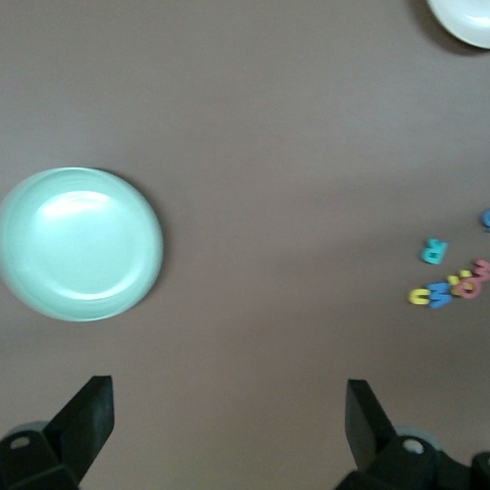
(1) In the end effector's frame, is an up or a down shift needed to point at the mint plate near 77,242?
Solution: Up.
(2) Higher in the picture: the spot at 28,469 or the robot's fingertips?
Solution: The robot's fingertips.
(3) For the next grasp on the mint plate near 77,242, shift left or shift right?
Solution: Left.
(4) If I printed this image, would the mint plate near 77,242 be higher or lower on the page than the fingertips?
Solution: Higher.
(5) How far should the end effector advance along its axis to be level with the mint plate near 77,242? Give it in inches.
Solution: 14.2 inches.
